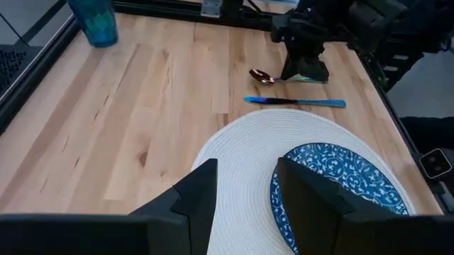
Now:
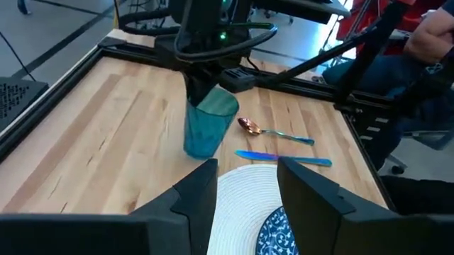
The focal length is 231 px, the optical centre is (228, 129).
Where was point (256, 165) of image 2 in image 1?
[265, 110]
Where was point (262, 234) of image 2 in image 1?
[276, 175]
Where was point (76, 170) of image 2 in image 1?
[84, 126]
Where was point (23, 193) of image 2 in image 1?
[37, 150]
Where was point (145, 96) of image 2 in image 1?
[145, 49]
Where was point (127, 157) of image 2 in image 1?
[133, 110]
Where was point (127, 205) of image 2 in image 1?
[138, 155]
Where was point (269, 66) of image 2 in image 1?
[274, 8]
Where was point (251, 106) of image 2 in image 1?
[258, 52]
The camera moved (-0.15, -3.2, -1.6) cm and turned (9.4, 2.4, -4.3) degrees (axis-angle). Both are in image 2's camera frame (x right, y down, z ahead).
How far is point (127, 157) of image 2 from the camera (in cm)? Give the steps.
Same point in image 1: (133, 110)
Lens distortion: small
With the camera's turn undone = (133, 110) rotated by (-9.4, -2.4, 4.3) degrees = (122, 140)
Parallax in y = 140 - 157 = -17 px
Pixels from centre = 140 - 129 = 11 px
Depth = (focal length * move down - pixels from centre * move ahead) / parallax = (231 * (-3.2) - 11 * (-1.6)) / (-17) = (-739.2 - (-17.6)) / (-17) = -721.6 / (-17) = 42.4 cm
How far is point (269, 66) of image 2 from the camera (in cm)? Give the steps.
Same point in image 1: (274, 8)
Lens distortion: small
With the camera's turn undone = (274, 8) rotated by (-9.4, -2.4, 4.3) degrees = (268, 57)
Parallax in y = 57 - 66 = -9 px, too small to triangulate
Estimated depth ≈ 79.3 cm
